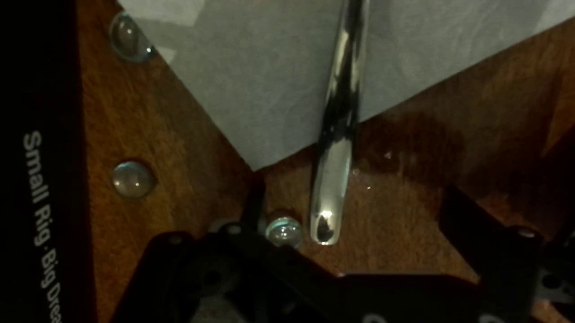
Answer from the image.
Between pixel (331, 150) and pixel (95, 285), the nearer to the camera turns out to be pixel (331, 150).
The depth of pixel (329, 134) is 133 millimetres.
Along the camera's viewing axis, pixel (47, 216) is 125 millimetres out.
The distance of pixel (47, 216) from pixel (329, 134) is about 112 millimetres.
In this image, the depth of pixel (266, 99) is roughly 133 millimetres.
